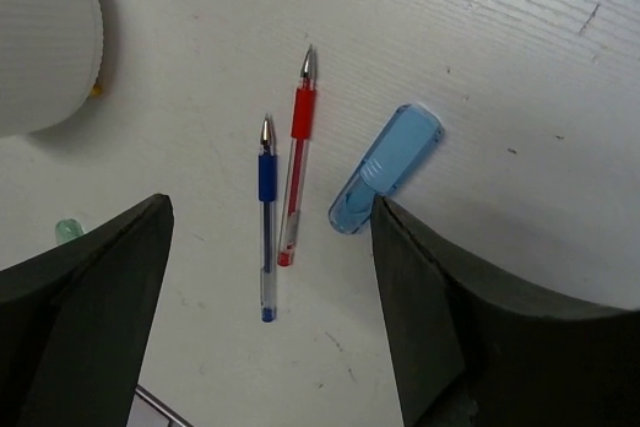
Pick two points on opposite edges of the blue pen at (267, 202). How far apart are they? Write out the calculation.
Real size ~ 13.8 cm
Opposite edges: (267, 115), (267, 322)
Size in the image = 322 - 115 = 207 px
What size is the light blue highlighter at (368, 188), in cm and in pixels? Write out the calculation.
Real size ~ 8.7 cm
Opposite edges: (336, 230), (428, 112)
Size in the image = sqrt((428 - 336)**2 + (230 - 112)**2) = 150 px
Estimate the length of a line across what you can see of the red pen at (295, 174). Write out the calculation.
Real size ~ 13.8 cm
Opposite edges: (284, 266), (311, 45)
Size in the image = sqrt((311 - 284)**2 + (266 - 45)**2) = 223 px
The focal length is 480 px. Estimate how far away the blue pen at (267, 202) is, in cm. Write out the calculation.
Depth = focal length * real size / size in the image = 480 * 13.8 / 207 = 32.0 cm
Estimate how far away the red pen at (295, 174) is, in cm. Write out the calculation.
Depth = focal length * real size / size in the image = 480 * 13.8 / 223 = 29.7 cm
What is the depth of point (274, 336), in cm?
32.8
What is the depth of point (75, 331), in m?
0.084
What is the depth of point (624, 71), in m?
0.215
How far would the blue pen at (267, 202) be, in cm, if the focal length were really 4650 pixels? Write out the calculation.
Depth = focal length * real size / size in the image = 4650 * 13.8 / 207 = 310.0 cm
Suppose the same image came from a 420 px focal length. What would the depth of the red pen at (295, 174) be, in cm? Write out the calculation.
Depth = focal length * real size / size in the image = 420 * 13.8 / 223 = 26.0 cm
